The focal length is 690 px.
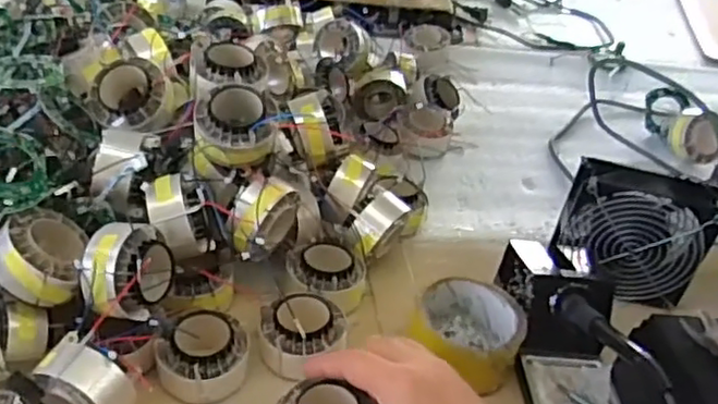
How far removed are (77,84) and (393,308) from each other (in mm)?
333

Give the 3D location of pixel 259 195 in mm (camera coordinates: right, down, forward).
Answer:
(-76, -5, 531)

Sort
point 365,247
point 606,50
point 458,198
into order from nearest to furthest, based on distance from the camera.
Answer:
point 365,247, point 458,198, point 606,50

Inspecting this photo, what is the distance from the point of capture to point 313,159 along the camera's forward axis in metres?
0.624

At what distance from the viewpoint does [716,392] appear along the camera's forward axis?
0.456 meters

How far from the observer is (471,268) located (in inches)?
25.66

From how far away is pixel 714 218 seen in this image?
1.932 ft

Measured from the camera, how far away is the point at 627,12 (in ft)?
4.600

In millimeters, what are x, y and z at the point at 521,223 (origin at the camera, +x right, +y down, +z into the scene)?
(173, 23, 743)

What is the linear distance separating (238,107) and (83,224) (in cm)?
15.1

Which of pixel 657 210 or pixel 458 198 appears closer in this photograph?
pixel 657 210

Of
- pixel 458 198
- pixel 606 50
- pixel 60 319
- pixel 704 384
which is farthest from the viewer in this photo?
pixel 606 50

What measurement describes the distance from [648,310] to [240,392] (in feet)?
1.269

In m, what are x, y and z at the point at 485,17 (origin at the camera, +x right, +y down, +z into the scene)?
(0.221, -0.323, 1.220)

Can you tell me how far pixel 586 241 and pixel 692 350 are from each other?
0.512 ft

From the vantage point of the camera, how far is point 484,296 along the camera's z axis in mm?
579

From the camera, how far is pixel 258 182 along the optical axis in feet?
1.787

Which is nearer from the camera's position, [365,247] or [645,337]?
[645,337]

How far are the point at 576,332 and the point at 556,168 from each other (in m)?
0.349

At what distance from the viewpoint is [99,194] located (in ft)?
1.679

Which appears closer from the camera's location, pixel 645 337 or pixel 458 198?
pixel 645 337

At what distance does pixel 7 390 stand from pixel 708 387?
448 millimetres

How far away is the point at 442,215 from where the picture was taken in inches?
28.75
